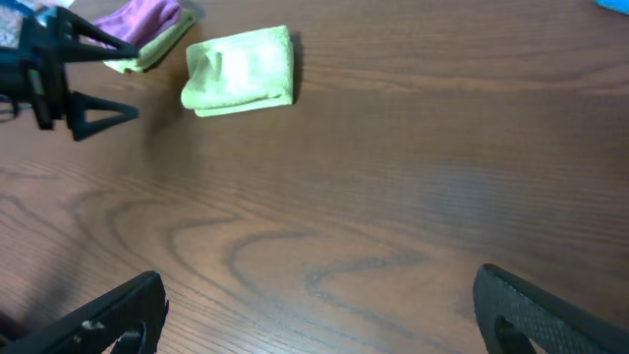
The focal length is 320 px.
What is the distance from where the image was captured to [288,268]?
31.3 centimetres

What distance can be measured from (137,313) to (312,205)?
0.26 m

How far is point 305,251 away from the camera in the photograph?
0.32 m

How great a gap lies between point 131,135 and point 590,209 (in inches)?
22.40

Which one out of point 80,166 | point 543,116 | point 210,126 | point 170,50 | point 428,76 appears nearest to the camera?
point 543,116

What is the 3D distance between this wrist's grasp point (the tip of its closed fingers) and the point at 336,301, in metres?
0.20

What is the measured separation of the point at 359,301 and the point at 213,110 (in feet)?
1.04

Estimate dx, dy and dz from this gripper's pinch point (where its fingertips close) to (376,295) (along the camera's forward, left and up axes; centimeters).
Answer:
(18.0, -5.7, -6.9)

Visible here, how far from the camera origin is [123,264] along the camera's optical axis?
38.8 centimetres

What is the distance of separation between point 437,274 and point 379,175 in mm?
108

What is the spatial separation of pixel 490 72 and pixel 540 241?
180mm

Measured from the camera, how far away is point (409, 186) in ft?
1.01

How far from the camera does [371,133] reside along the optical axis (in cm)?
34.9

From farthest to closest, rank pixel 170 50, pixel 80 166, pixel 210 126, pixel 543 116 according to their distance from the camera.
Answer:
pixel 170 50 > pixel 80 166 > pixel 210 126 > pixel 543 116

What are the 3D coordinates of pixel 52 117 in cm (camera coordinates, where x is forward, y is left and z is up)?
(35.5, 29.1, 6.5)

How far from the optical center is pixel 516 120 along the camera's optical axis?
0.984 feet

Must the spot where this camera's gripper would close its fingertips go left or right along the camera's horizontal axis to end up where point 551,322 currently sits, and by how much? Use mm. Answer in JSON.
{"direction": "right", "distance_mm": 49}

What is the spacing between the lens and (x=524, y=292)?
0.07m

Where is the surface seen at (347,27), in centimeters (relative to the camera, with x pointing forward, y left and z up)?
(43.8, -5.0, 20.5)

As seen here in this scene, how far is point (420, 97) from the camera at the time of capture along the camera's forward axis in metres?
0.35

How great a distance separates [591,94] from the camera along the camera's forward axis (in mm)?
287

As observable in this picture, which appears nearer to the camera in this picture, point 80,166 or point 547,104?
point 547,104

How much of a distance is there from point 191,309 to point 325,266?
0.15m

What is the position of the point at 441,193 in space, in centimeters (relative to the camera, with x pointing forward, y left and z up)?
(29.4, -12.0, -1.6)

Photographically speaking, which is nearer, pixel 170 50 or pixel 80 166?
pixel 80 166

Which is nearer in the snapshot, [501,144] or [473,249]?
[473,249]

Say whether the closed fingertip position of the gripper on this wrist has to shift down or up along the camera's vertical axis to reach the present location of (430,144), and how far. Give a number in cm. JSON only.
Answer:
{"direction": "up", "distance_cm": 6.6}
